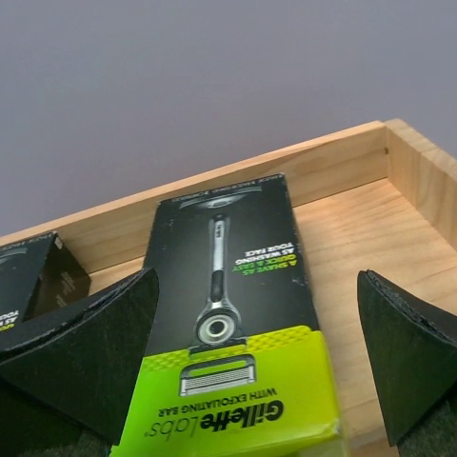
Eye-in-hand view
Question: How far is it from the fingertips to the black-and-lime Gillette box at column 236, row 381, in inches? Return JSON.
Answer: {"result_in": 1.9}

